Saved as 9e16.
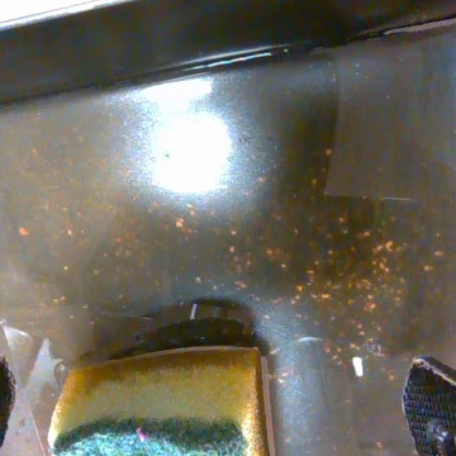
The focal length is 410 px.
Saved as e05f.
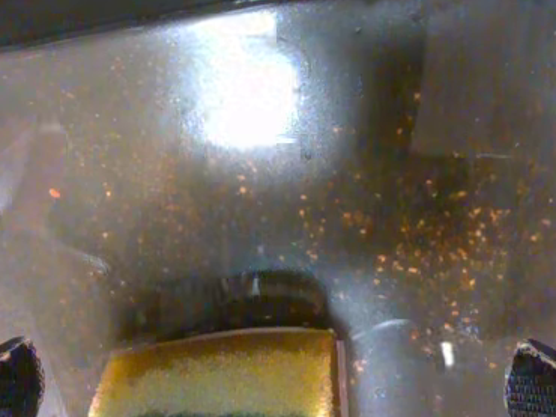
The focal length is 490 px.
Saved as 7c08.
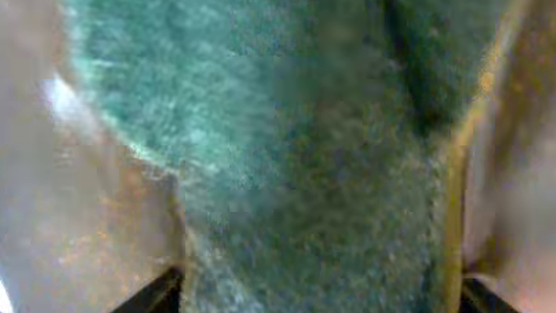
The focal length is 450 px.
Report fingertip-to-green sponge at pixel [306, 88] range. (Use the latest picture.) 1.8 in
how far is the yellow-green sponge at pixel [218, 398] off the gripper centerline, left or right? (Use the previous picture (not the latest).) Left: 0.4 in
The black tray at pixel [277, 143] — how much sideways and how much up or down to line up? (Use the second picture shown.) Right: 0.0 in, up: 1.4 in
